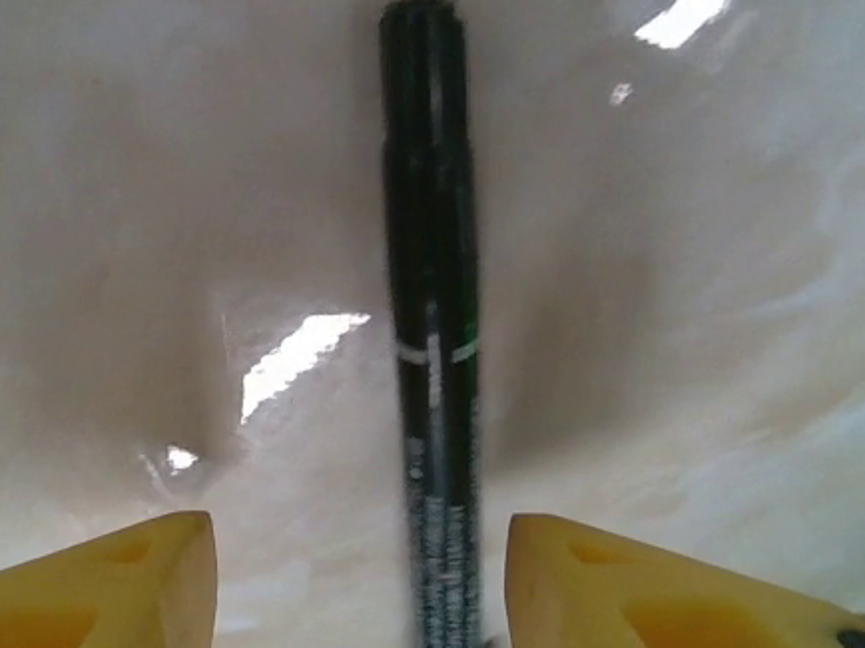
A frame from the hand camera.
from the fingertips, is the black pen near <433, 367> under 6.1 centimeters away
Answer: Yes
